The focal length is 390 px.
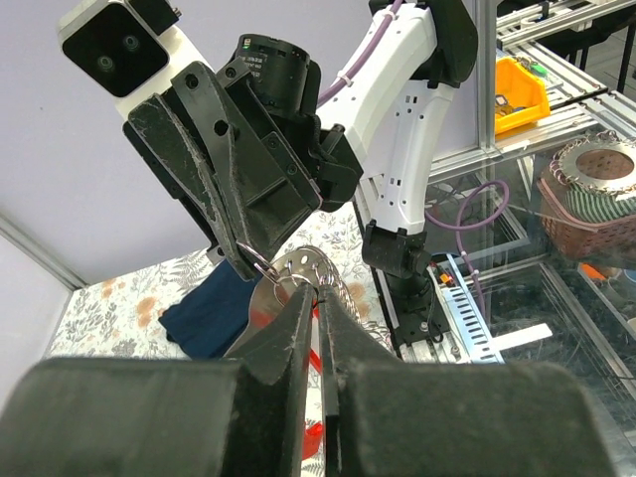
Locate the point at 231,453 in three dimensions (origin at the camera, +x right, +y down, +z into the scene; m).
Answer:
(-0.008, 0.020, 0.036)

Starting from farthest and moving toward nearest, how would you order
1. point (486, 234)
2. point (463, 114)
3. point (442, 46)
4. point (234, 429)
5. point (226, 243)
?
point (463, 114)
point (486, 234)
point (442, 46)
point (226, 243)
point (234, 429)

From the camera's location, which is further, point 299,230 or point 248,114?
point 299,230

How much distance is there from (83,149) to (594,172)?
949mm

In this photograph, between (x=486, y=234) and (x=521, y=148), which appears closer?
(x=486, y=234)

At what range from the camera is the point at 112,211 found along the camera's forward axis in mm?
842

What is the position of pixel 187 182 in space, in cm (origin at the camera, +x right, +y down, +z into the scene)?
(-6.3, -2.9, 18.4)

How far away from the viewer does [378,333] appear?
0.605 m

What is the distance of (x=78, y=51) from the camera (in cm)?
19.6

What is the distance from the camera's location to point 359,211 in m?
0.806

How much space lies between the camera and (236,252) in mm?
152

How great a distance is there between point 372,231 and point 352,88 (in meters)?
0.223

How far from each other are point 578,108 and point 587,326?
1.764 feet

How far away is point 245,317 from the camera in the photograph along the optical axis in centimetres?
67.8

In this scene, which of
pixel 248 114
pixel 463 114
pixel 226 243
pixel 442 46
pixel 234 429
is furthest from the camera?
pixel 463 114

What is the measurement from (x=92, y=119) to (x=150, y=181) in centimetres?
15.4

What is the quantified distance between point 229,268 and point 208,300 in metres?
0.074

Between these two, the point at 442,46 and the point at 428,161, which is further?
the point at 428,161

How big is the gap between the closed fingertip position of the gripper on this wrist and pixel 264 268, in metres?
0.020

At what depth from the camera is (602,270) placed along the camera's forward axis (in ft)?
1.833

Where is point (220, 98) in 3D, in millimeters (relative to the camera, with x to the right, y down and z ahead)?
(-51, -73, 194)

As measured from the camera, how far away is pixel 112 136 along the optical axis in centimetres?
72.9

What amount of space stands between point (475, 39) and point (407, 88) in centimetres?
9.3

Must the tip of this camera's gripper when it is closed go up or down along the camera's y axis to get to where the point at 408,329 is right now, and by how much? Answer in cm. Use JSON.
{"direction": "down", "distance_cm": 11.1}

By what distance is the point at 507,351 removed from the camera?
0.525m

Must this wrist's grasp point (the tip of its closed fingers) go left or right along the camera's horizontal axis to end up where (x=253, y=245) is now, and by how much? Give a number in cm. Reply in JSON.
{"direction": "left", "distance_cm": 2.2}

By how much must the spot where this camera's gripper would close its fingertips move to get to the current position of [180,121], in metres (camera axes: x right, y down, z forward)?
(-0.069, -0.082, 0.052)
